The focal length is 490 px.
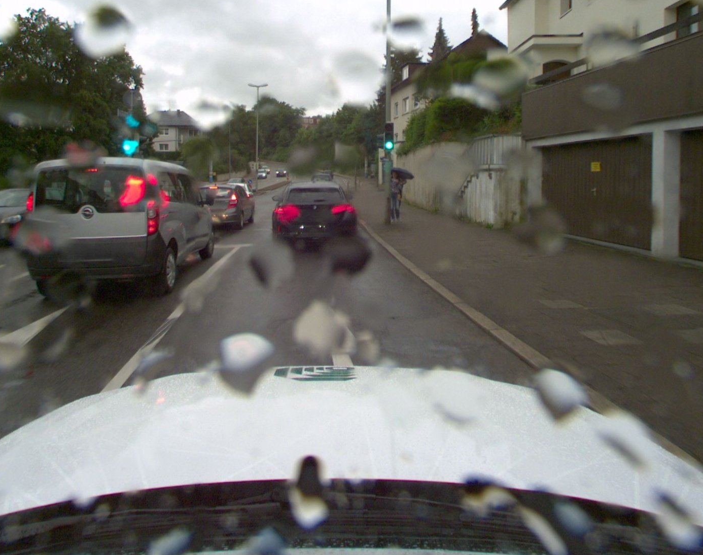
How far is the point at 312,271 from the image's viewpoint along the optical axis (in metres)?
8.16

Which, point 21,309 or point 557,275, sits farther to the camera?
point 557,275

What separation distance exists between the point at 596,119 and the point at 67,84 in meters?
48.3

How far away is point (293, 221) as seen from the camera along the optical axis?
970 centimetres

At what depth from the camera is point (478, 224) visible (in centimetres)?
1448

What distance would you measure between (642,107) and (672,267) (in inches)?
118

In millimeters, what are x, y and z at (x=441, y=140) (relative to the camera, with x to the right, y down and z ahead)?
(3565, -5402, 19320)

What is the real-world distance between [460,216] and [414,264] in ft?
27.8

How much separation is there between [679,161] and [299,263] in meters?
6.87

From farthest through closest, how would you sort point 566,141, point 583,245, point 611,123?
point 566,141
point 583,245
point 611,123

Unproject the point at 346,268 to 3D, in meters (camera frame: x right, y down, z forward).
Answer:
(-0.12, -0.20, 9.89)

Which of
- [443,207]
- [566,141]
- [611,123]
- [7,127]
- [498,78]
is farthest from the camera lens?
[7,127]

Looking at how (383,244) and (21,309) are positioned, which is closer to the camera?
(21,309)

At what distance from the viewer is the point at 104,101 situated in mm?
49033

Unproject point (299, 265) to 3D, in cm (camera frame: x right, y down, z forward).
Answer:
(-105, -26, 977)

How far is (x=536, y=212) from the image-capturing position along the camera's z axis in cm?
1335

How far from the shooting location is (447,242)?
37.9 ft

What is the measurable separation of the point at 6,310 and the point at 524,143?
1318 cm

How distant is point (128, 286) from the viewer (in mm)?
5956

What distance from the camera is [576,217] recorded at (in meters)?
11.8

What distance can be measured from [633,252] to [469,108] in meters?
11.0

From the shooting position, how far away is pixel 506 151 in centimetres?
1549
